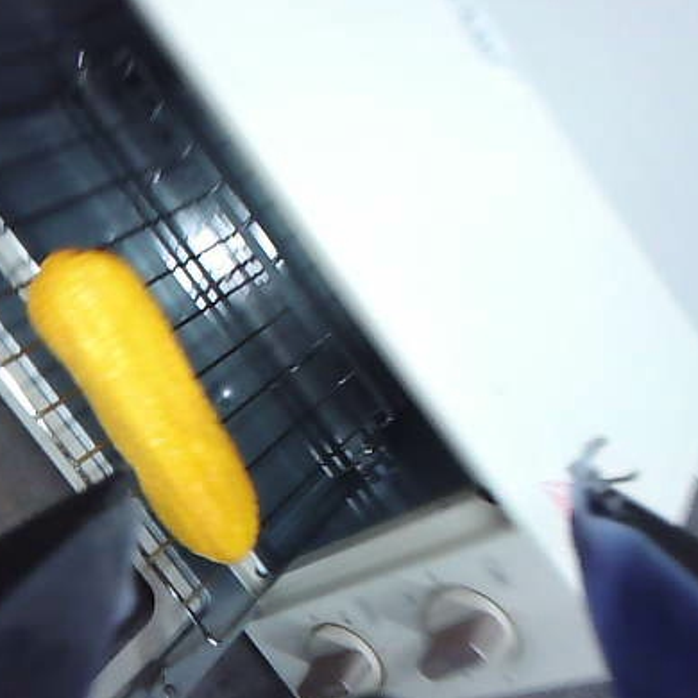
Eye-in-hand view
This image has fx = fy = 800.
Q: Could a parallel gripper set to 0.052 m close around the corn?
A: Yes.
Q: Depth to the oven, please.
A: 0.333 m.
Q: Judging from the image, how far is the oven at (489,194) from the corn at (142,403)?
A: 0.162 m.
